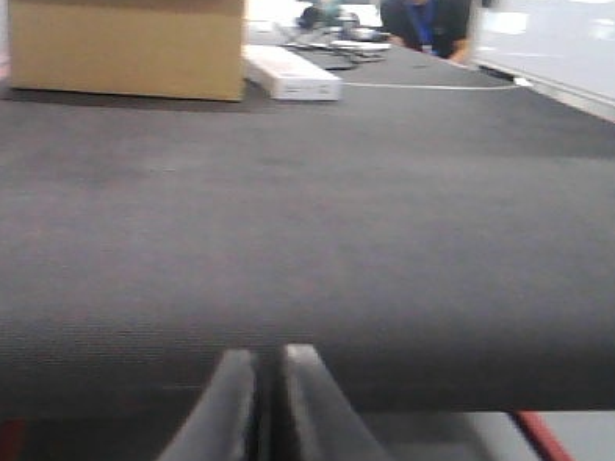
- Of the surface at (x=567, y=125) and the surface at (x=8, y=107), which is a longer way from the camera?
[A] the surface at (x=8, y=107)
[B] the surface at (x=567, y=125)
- B
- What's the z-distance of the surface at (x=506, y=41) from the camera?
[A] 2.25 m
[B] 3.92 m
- A
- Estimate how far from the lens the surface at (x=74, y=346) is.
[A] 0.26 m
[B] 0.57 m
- B
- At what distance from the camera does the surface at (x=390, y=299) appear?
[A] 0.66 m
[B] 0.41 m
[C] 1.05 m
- A
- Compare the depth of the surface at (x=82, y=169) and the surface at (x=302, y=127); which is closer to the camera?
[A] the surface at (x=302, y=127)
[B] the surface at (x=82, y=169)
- B
